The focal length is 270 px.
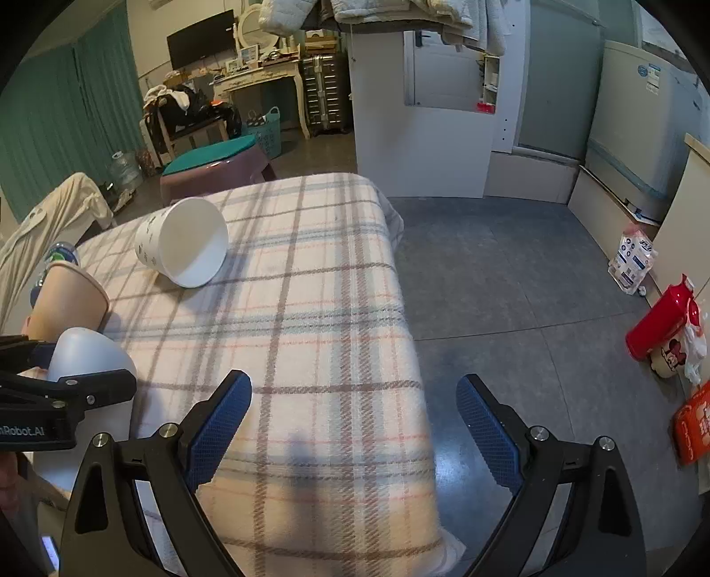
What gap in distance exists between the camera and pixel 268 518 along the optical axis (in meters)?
0.100

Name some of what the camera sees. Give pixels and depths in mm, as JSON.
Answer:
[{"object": "plaid tablecloth", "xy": [311, 311], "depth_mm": 183}]

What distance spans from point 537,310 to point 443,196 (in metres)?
0.720

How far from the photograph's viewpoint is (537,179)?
1.102 m

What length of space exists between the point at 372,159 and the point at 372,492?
1186mm

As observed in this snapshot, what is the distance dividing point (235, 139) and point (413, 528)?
2.967ft

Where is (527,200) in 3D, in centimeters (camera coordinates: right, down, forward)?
(92.6, -52.3, 119.4)

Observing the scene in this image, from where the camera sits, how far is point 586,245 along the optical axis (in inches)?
37.97

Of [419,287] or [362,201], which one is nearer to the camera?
[362,201]

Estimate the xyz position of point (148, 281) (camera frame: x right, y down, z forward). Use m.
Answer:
(-0.213, -0.017, 0.223)

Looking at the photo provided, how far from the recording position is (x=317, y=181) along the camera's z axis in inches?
12.04

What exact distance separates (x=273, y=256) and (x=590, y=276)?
1.238 metres

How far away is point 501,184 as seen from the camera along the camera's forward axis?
3.783ft

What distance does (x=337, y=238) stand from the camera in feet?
0.757

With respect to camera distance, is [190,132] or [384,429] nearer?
[384,429]

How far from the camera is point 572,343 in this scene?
674 mm

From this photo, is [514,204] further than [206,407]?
Yes

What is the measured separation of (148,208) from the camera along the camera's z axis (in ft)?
5.056
